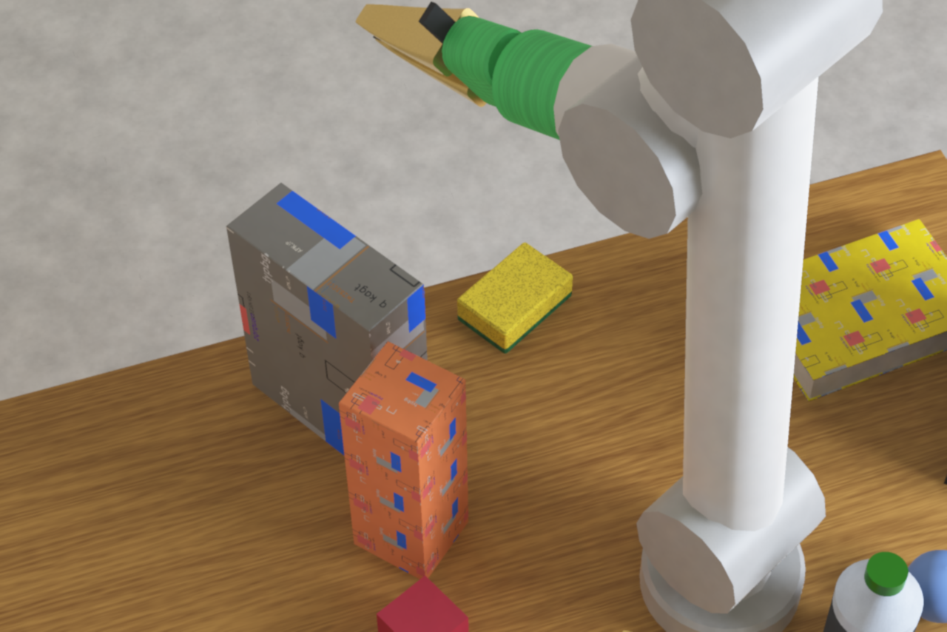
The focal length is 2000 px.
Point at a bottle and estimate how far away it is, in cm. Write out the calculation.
Position in the image: (876, 597)
Opposite edges: (834, 591), (921, 591)
Size in pixels = 921 - 834 = 87 px
Actual size: about 6.3 cm
Depth = focal length * actual size / size in pixels = 2000 * 6.3 / 87 = 144.8 cm
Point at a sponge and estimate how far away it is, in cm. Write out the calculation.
Position in the image: (514, 297)
Opposite edges: (475, 332), (554, 262)
Size in pixels = sqrt((554 - 475)^2 + (332 - 262)^2) = 106 px
Actual size: about 9.4 cm
Depth = focal length * actual size / size in pixels = 2000 * 9.4 / 106 = 177.4 cm
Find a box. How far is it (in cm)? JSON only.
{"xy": [317, 306], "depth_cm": 152.1}
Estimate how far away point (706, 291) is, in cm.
128.0
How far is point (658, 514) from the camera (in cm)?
148.0
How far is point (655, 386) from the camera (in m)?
1.710
